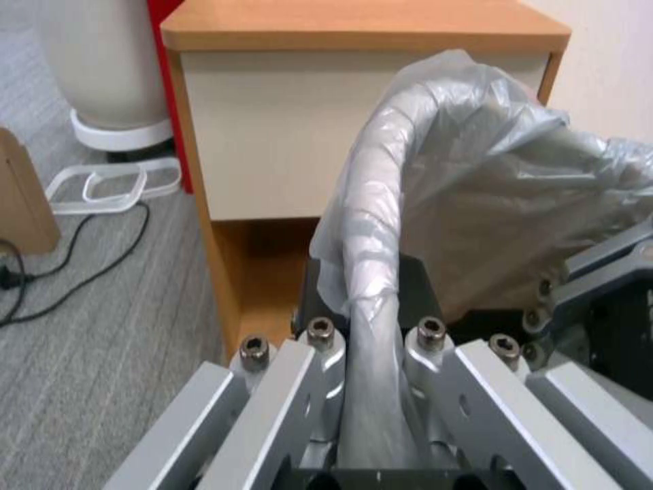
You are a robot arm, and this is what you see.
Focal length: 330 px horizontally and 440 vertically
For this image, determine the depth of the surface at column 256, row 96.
12.8 in

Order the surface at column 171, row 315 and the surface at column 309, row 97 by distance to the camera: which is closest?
the surface at column 309, row 97

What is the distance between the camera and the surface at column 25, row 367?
23.0 in

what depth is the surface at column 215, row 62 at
11.9 in

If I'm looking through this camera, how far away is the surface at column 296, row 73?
12.5 in

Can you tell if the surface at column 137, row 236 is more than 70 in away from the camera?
no

